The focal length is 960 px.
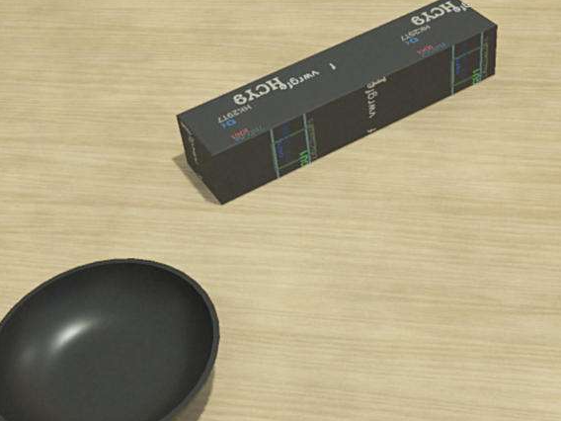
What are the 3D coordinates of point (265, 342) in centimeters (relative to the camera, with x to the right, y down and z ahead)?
(-0.7, 6.5, 47.0)

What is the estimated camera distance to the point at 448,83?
0.582m

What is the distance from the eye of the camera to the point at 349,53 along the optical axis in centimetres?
56.9

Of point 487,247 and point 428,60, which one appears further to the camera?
point 428,60

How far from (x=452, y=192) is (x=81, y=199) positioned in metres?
0.214

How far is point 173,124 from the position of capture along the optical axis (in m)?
0.602

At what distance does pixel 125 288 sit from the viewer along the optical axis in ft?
1.591

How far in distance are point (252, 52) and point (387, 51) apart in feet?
0.384

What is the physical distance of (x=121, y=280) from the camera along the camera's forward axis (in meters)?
0.484

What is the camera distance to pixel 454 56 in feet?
1.874

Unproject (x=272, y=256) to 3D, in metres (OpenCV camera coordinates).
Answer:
(-0.004, 0.024, 0.511)

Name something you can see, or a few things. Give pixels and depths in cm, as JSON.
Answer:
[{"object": "bowl", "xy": [102, 352], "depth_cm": 47.2}, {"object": "box", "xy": [336, 97], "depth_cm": 54.1}]

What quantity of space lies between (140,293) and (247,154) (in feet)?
0.330

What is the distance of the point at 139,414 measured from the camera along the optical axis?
1.453 feet

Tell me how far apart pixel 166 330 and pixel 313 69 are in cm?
18.3

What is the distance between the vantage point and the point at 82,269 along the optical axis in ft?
1.577
